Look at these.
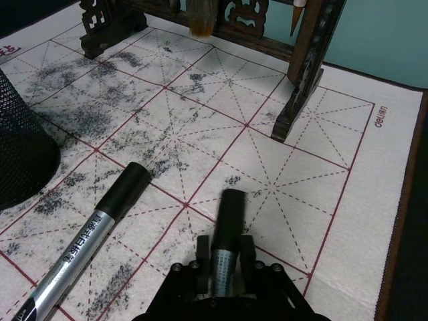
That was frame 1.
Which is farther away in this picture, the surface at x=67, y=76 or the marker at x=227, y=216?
The surface at x=67, y=76
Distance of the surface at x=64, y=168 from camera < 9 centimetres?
Nope
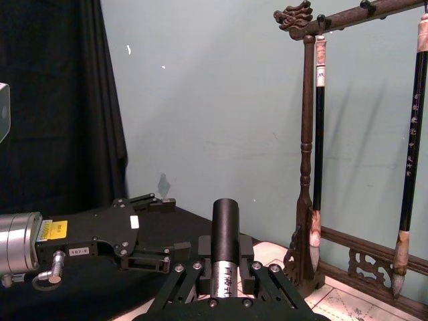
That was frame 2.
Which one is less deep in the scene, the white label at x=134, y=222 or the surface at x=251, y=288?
The surface at x=251, y=288
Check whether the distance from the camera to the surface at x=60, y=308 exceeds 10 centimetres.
Yep
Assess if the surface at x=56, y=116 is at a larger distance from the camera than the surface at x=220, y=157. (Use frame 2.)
Yep
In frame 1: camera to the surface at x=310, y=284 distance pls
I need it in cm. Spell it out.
Seventeen centimetres
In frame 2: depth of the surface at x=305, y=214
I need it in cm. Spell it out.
Thirty-two centimetres
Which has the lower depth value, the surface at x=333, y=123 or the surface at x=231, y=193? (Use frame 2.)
The surface at x=333, y=123
